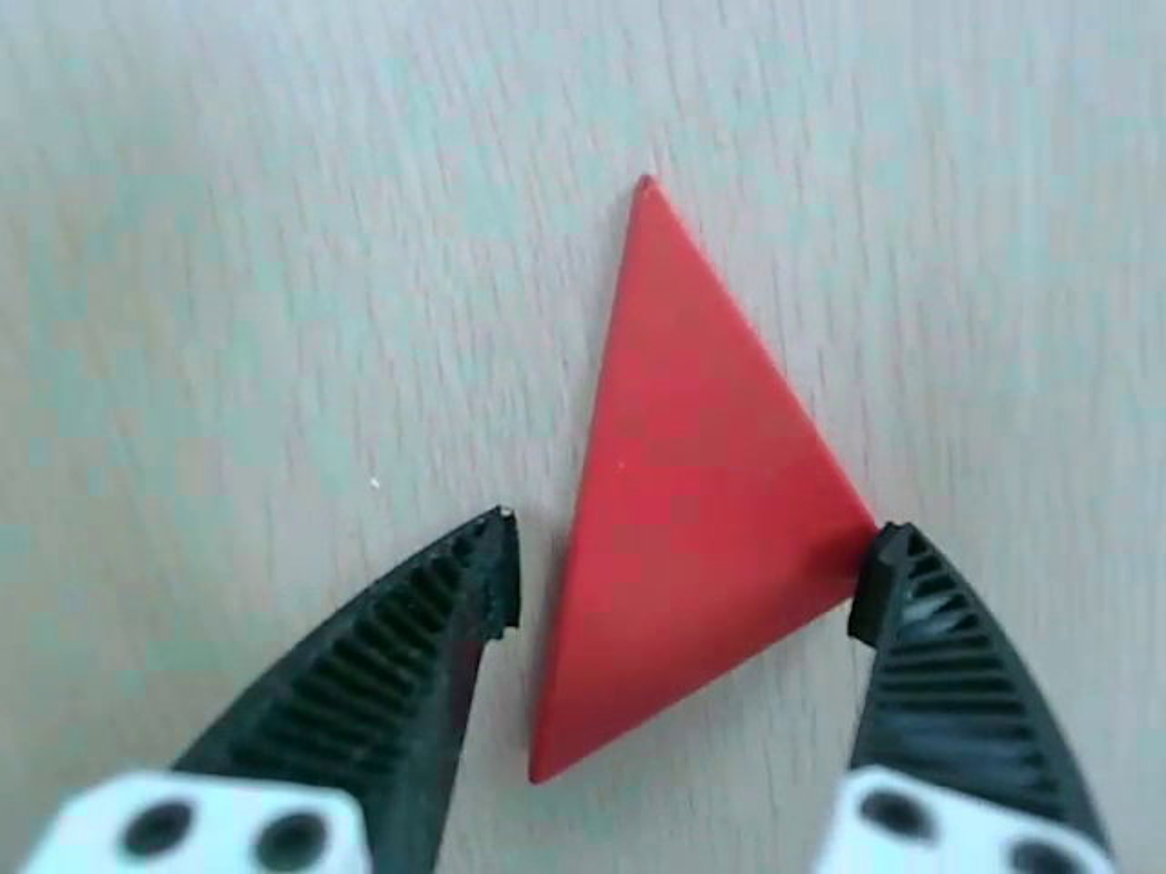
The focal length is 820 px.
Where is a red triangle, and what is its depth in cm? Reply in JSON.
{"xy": [722, 532], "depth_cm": 12.3}
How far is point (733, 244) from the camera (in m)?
0.120
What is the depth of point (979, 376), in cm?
12.7
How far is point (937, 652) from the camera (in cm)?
9.5
